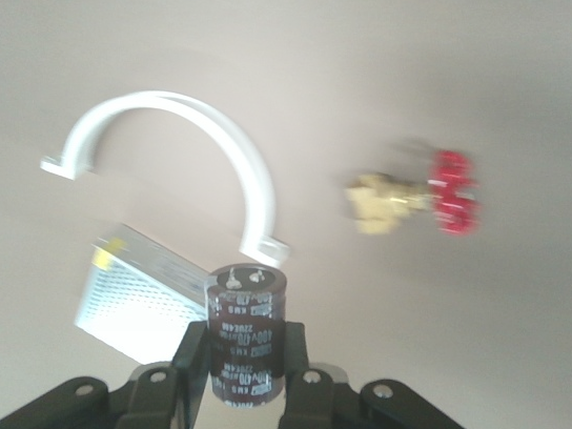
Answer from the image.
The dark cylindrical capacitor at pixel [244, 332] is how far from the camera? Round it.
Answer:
Approx. 14cm
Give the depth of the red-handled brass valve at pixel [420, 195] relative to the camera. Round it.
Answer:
Approx. 26cm
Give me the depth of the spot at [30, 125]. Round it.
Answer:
Approx. 32cm
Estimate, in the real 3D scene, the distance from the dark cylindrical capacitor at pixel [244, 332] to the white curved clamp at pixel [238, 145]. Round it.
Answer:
Approx. 16cm
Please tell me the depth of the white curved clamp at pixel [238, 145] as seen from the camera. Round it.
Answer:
Approx. 27cm
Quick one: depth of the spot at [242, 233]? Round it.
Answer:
Approx. 32cm
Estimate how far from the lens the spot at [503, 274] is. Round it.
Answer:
Approx. 29cm
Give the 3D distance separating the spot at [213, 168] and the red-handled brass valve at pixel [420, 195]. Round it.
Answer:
Approx. 15cm
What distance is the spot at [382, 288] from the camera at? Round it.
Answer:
Approx. 32cm
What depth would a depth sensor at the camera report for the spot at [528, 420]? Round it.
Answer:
Approx. 34cm
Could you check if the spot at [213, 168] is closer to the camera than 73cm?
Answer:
Yes
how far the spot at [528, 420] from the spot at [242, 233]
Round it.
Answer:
Approx. 28cm
